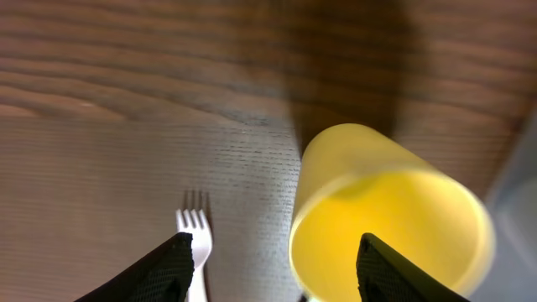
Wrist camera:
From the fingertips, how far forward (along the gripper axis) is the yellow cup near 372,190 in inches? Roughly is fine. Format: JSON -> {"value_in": 3}
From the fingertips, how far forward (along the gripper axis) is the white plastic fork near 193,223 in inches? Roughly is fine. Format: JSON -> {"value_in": 4}
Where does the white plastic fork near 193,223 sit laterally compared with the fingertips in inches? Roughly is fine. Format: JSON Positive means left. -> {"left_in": 2}
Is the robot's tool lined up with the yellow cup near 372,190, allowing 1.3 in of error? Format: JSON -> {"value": false}
